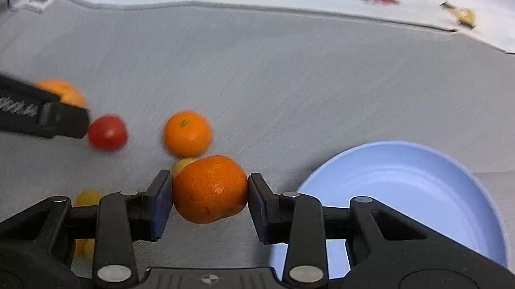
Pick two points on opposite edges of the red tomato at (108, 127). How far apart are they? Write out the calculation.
Physical span ≈ 3.0 cm
Endpoints: (108, 114), (108, 151)
Span in the image = 151 - 114 = 37 px
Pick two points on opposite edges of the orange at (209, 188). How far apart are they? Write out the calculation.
Physical span ≈ 2.6 cm
Endpoints: (200, 158), (219, 219)
Span in the image = √((219 - 200)² + (219 - 158)²) = 64 px
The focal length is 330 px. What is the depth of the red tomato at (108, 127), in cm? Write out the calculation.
Depth = focal length × physical span / span in the image = 330 × 3.0 / 37 = 26.8 cm
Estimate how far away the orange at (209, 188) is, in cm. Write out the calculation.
Depth = focal length × physical span / span in the image = 330 × 2.6 / 64 = 13.4 cm
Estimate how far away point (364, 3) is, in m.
0.386
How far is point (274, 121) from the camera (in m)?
0.282
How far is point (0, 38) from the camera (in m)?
0.361
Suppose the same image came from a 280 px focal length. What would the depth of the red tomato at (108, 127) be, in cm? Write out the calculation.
Depth = focal length × physical span / span in the image = 280 × 3.0 / 37 = 22.7 cm
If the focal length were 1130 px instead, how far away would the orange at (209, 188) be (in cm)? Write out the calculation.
Depth = focal length × physical span / span in the image = 1130 × 2.6 / 64 = 45.9 cm
